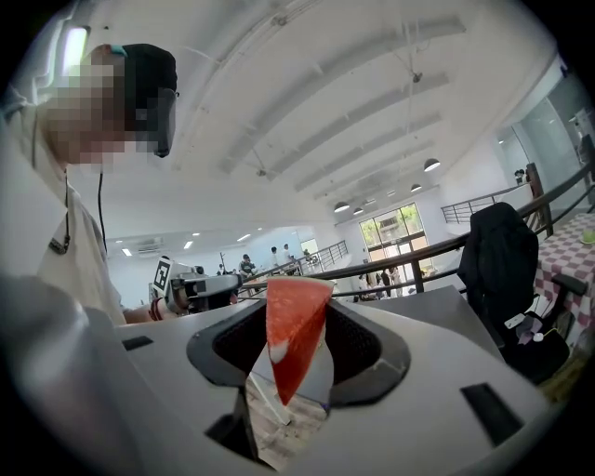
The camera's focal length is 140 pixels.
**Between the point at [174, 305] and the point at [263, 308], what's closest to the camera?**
point at [263, 308]

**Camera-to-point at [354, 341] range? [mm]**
62

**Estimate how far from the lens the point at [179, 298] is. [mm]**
203

